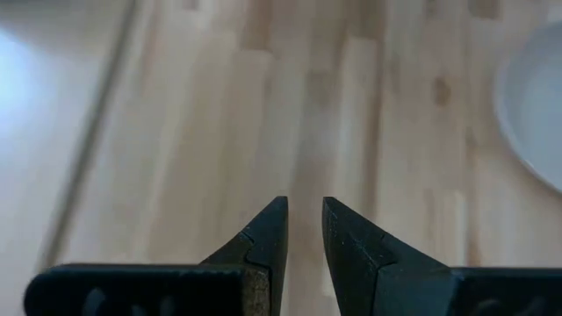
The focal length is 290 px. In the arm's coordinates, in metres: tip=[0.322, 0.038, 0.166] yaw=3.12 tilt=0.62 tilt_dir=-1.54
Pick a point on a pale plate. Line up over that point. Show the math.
Pale plate: pixel (536, 114)
Spot straight below the gripper: (300, 228)
Gap right in the picture ≈ 0.256 m
Gap up in the picture ≈ 0.117 m
Picture right, in the arm's axes = (cos(yaw), sin(yaw)) = (cos(3.12), sin(3.12)) = (-1.000, 0.022)
Picture up, in the arm's axes = (-sin(yaw), cos(yaw)) = (-0.022, -1.000)
Move = gap right × picture right + gap up × picture up = 0.256 × (-1.000, 0.022) + 0.117 × (-0.022, -1.000) = (-0.259, -0.111) m
New position = tip + move = (0.322, 0.038) + (-0.259, -0.111) = (0.063, -0.073) m
Distance to move = √((-0.259)² + (-0.111)²) = 0.282 m
Lined up before moving (within 0.02 m)? 0.282 ≥ 0.02, so no
